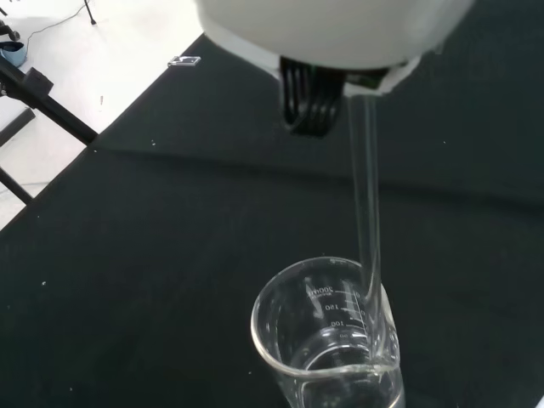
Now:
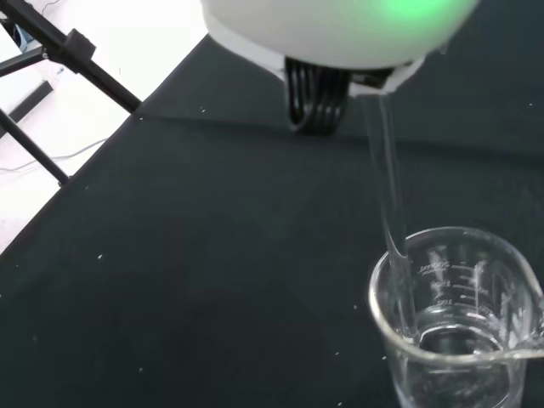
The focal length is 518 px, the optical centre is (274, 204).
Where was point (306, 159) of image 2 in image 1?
[242, 190]
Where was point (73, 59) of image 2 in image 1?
[31, 96]
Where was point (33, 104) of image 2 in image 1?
[15, 130]
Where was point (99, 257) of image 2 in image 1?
[44, 284]
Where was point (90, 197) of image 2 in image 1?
[41, 227]
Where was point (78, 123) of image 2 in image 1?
[58, 150]
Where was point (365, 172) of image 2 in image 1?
[293, 203]
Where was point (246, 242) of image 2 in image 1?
[180, 269]
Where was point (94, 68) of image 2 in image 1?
[51, 103]
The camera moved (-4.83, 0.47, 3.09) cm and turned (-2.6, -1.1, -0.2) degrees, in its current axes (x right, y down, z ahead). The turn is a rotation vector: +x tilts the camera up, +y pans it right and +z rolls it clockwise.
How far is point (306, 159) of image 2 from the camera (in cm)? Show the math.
Same point in image 1: (242, 190)
Lens distortion: small
Corrected for the turn = (242, 190) rotated by (2.6, 1.1, 0.2) degrees = (252, 166)
Parallax in x = 252 - 306 = -54 px
Pixels from centre = 252 - 274 = -22 px
Depth = (focal length · move right - pixels from centre · move ahead) / parallax = (518 · (-4.83) - (-22) · 3.09) / (-54) = (-2501.94 - (-67.98)) / (-54) = -2433.96 / (-54) = 45.1 cm
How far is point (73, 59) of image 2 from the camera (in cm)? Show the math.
Same point in image 1: (31, 96)
Lens distortion: small
Corrected for the turn = (31, 96) rotated by (2.6, 1.1, 0.2) degrees = (41, 71)
Parallax in x = 41 - 73 = -32 px
Pixels from centre = 41 - 274 = -233 px
Depth = (focal length · move right - pixels from centre · move ahead) / parallax = (518 · (-4.83) - (-233) · 3.09) / (-32) = (-2501.94 - (-719.97)) / (-32) = -1781.97 / (-32) = 55.7 cm
